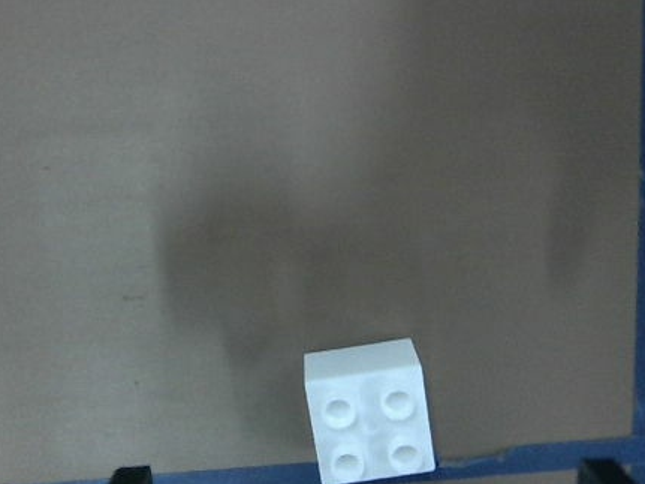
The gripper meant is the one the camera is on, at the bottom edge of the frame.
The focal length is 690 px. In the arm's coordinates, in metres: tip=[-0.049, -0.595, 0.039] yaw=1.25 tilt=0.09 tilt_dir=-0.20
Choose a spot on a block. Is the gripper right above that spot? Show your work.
Block: at (364, 390)
Where the gripper would land: (352, 422)
Offset right in the picture ≈ 0.003 m
Offset up in the picture ≈ 0.009 m
Picture right, in the arm's axes = (cos(yaw), sin(yaw)) = (cos(1.25), sin(1.25)) = (0.315, 0.949)
Picture up, in the arm's axes = (-sin(yaw), cos(yaw)) = (-0.949, 0.315)
Move = offset right × picture right + offset up × picture up = 0.003 × (0.315, 0.949) + 0.009 × (-0.949, 0.315) = (-0.008, 0.006) m
New position = tip + move = (-0.049, -0.595) + (-0.008, 0.006) = (-0.057, -0.589) m
Length of the move = √((-0.008)² + 0.006²) = 0.010 m
Lined up (within 0.02 m)? 0.010 < 0.02, so yes
